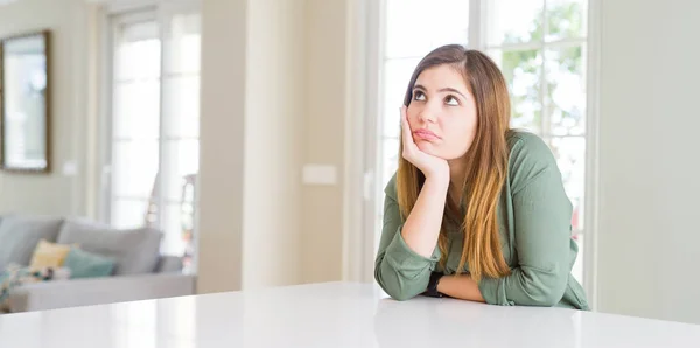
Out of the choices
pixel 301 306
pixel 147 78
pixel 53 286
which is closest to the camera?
pixel 301 306

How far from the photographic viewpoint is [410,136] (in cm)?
175

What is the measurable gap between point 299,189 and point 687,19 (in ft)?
7.23

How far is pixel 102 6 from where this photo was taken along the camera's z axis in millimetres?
5965

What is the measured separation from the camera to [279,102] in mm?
4559

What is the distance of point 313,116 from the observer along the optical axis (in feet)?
15.3

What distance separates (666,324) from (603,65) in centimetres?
209

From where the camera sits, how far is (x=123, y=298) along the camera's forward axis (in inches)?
168

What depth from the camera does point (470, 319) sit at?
154 centimetres

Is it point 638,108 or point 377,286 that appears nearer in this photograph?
point 377,286

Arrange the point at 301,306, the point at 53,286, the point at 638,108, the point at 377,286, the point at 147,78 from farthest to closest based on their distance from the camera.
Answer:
the point at 147,78 → the point at 53,286 → the point at 638,108 → the point at 377,286 → the point at 301,306

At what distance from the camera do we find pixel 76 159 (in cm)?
612

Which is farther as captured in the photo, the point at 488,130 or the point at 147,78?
the point at 147,78

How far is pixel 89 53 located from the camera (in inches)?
236

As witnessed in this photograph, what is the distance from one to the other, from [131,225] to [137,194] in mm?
227

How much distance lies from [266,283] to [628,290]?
1.91 metres

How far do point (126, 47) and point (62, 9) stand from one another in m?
0.72

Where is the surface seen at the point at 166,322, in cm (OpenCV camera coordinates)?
(-30, 24, 142)

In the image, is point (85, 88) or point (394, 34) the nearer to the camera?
point (394, 34)

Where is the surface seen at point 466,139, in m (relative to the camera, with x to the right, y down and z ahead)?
(0.23, -0.07, 1.75)

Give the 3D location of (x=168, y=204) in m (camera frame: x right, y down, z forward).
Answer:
(-1.13, 0.19, 5.44)

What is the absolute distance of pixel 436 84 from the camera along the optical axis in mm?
1739

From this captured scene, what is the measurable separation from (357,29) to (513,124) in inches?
42.2
